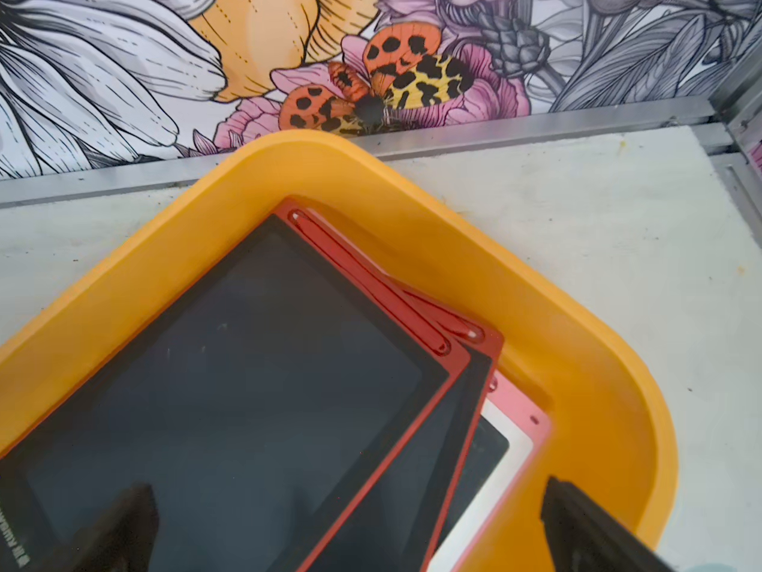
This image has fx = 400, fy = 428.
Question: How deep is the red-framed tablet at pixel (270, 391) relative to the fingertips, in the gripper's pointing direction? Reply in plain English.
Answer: In the pointing direction, the distance still to close between the jaws and the red-framed tablet at pixel (270, 391) is 0.111 m.

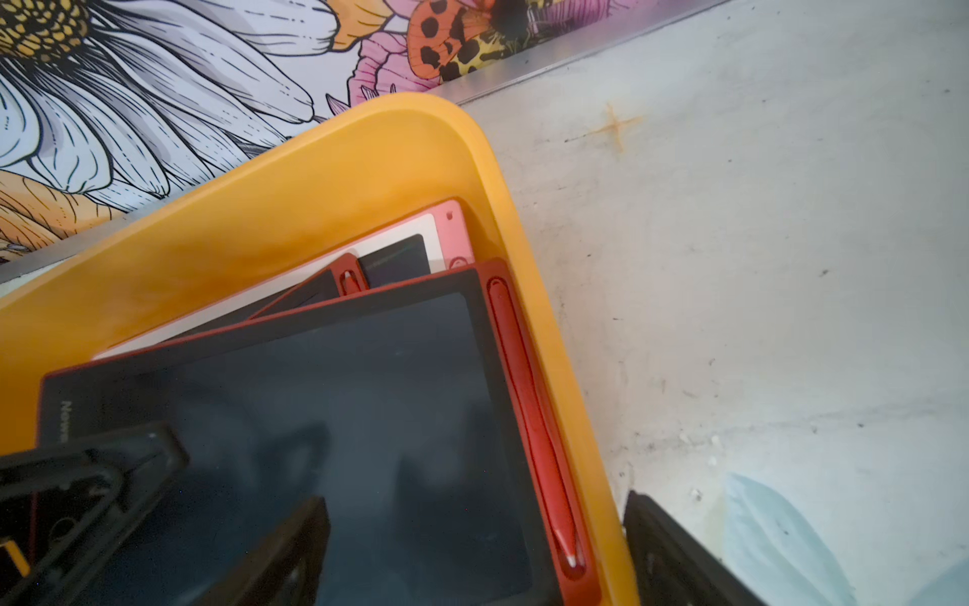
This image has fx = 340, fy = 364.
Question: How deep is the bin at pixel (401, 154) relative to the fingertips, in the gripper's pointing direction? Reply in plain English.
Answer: In the pointing direction, the distance still to close between the jaws and the bin at pixel (401, 154) is 0.123 m.

